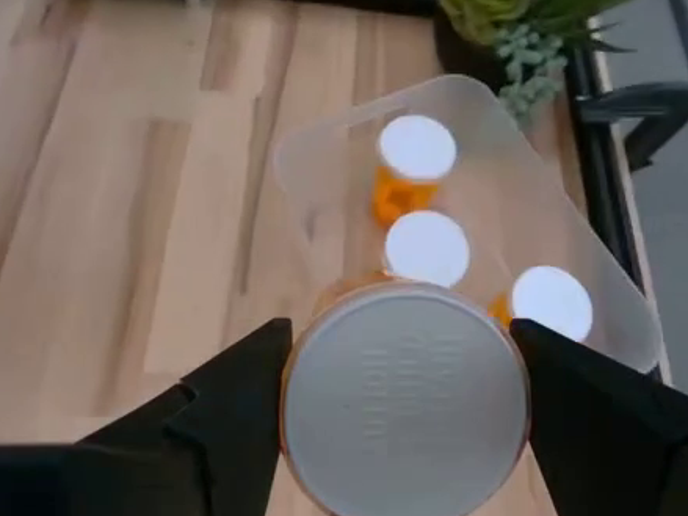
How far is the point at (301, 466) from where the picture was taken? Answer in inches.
Roughly 3.6 in.
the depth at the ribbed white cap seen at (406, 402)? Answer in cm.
Roughly 9.3 cm from the viewpoint.
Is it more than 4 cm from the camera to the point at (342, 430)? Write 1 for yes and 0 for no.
1
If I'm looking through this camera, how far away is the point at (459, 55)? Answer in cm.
Around 37.0 cm.
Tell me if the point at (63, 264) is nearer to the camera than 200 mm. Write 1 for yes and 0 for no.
0
